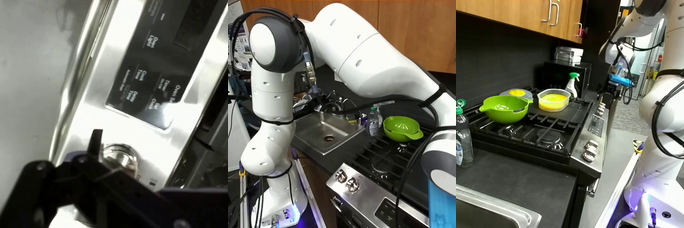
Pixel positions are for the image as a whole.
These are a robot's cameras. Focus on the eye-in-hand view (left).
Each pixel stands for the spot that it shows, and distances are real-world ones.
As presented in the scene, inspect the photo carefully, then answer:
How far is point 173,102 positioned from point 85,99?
10.0 centimetres

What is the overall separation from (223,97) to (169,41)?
87 mm

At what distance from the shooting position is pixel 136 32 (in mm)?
246

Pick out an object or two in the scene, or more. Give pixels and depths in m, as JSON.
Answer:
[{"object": "dark control display", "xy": [167, 64], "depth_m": 0.251}]

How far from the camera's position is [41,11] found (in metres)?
0.28

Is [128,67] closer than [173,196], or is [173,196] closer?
[173,196]

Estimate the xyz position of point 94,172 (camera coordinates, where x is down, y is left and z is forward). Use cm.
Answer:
(2.7, 0.9, 10.7)

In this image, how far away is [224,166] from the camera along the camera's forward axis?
279mm

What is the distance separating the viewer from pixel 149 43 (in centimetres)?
24.8

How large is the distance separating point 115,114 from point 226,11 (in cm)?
16.0

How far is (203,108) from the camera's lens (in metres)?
0.26

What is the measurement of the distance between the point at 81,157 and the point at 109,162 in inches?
5.70

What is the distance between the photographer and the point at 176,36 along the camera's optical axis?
0.24m

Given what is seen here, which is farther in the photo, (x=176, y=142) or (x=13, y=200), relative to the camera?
(x=176, y=142)

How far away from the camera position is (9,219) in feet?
0.27

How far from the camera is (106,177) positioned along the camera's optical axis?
96mm

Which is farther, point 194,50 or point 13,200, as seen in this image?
point 194,50

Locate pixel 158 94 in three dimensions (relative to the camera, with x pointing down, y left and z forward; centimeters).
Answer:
(-2.2, -5.1, 25.8)
